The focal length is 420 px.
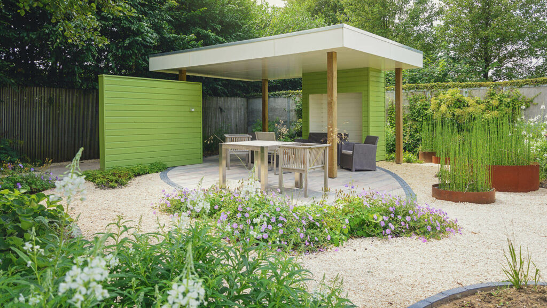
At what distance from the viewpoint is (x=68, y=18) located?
8.06 metres

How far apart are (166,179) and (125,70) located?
6485 mm

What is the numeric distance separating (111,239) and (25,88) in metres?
7.87

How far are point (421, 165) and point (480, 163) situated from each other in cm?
414

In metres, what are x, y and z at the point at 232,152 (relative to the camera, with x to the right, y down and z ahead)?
(-0.84, -0.03, 8.61)

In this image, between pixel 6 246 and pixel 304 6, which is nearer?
pixel 6 246

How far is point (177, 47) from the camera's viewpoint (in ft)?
44.3

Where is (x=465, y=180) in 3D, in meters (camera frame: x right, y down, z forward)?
(2.74, 0.38, 6.01)

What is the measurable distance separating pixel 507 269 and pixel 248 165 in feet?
20.4

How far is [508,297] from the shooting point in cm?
245

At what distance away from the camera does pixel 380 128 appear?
11.1 m

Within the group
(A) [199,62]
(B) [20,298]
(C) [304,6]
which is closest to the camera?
(B) [20,298]

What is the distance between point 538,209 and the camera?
549cm

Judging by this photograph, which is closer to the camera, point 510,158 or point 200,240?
point 200,240

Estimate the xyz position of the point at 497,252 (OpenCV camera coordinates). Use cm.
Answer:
(199, 87, 373)

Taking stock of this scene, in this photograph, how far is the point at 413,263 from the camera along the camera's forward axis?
3463 millimetres

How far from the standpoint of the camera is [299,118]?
14008mm

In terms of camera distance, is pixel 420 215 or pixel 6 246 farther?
pixel 420 215

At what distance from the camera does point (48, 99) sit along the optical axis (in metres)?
10.2

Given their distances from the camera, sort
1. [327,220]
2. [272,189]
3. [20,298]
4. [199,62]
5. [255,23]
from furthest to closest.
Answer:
1. [255,23]
2. [199,62]
3. [272,189]
4. [327,220]
5. [20,298]

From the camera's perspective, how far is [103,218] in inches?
189

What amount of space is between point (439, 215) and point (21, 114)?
9.43 m

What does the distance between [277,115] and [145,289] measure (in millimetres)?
13346
